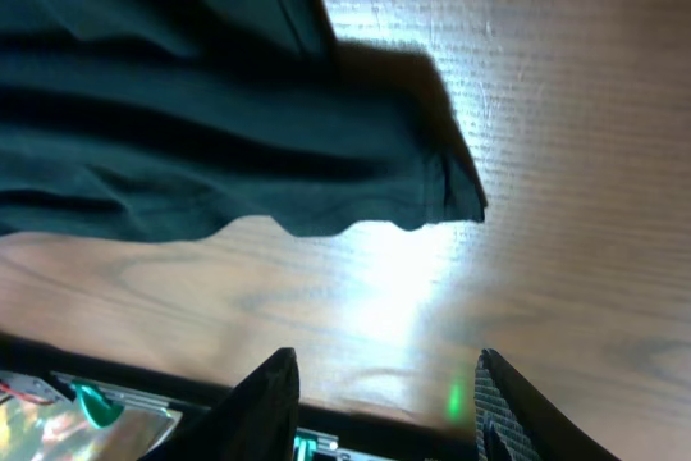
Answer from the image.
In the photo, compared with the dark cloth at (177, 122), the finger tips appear lower.
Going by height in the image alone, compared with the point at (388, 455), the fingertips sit higher.
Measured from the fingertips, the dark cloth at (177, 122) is 13.5 cm away.
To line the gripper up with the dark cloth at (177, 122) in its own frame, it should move 8.5 cm to the left and 4.1 cm up.
